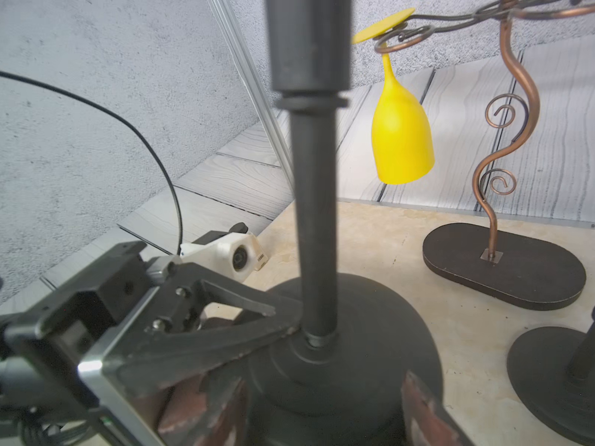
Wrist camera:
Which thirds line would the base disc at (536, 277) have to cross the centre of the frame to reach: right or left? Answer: left
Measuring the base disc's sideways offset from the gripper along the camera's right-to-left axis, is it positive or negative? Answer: negative
